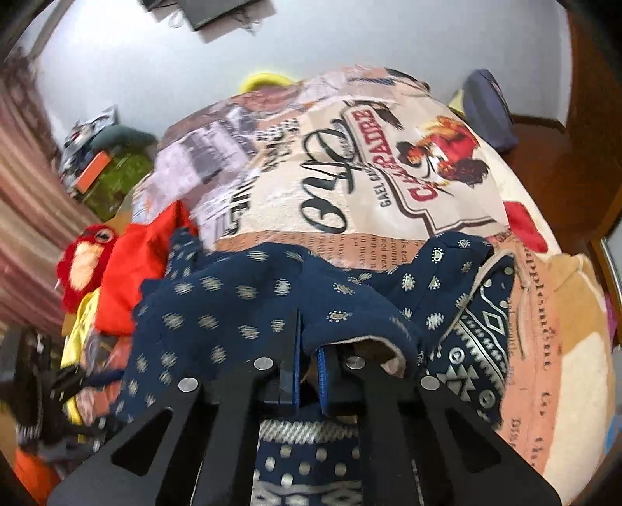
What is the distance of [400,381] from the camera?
0.065 meters

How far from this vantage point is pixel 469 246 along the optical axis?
0.149m

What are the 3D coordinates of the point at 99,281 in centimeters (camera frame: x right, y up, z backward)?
(-56.5, -6.7, -48.0)

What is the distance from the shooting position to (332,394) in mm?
66

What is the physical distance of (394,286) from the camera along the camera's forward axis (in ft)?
0.536

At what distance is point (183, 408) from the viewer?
0.052 m

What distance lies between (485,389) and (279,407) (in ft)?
0.479

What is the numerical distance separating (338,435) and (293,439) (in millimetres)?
34

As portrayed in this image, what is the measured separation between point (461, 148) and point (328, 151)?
229 mm

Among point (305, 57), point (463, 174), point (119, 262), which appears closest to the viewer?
point (463, 174)

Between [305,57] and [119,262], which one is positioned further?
[305,57]

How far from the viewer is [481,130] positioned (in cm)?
82.3

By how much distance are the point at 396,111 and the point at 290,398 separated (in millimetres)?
456

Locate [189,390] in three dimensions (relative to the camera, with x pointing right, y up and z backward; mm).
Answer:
(-35, -41, -59)

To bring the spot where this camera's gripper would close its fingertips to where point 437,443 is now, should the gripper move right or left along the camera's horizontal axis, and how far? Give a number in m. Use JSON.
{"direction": "right", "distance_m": 0.033}

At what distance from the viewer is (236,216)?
33.1 centimetres

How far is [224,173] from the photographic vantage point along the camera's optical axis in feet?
1.531

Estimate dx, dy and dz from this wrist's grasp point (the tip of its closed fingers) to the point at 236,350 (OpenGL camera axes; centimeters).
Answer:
(-4.7, -2.7, -2.1)

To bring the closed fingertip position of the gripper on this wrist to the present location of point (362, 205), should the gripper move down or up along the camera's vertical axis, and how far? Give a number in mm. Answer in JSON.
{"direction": "up", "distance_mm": 96}

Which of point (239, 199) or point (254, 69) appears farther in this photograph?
point (254, 69)

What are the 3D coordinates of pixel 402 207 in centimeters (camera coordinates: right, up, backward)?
(11.0, 5.6, -24.9)

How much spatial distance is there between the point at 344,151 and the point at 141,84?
59.82 inches

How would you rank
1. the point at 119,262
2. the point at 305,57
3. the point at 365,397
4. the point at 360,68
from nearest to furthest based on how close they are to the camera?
the point at 365,397 < the point at 119,262 < the point at 360,68 < the point at 305,57

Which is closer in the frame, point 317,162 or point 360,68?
point 317,162

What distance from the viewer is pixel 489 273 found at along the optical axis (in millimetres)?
154

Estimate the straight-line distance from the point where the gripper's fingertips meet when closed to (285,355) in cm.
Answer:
4.8

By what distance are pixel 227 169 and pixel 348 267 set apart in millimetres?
370
